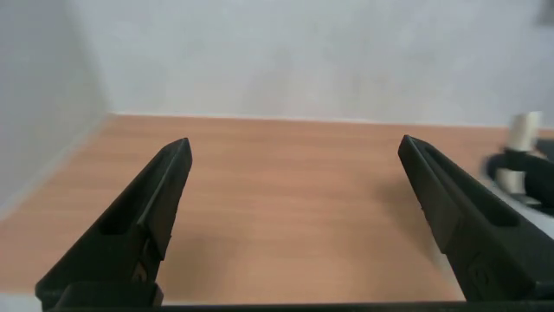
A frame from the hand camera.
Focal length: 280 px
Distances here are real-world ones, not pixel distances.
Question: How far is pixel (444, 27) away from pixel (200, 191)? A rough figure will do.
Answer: I get 29 in.

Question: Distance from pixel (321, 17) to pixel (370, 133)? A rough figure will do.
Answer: Straight line: 14 in.

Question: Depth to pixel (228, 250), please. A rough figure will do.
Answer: Pixel (228, 250) sits about 20 in away.

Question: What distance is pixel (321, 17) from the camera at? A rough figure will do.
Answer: I'd say 28 in.

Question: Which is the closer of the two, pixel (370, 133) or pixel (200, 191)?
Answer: Closer: pixel (200, 191)

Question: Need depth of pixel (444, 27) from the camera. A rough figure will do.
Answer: Around 28 in.

